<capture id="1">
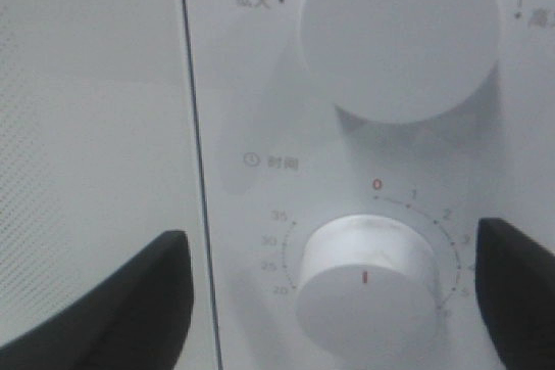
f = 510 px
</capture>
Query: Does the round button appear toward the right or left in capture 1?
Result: Right.
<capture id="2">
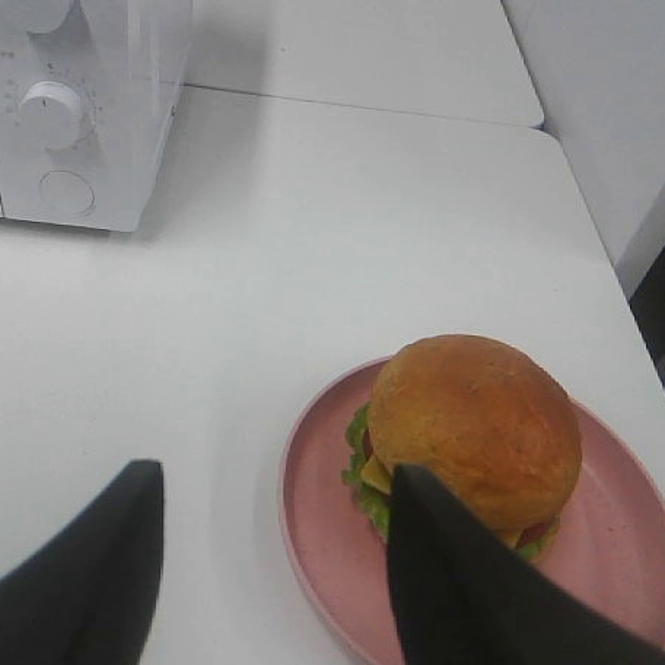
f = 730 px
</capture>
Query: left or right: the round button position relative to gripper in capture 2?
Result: Left.
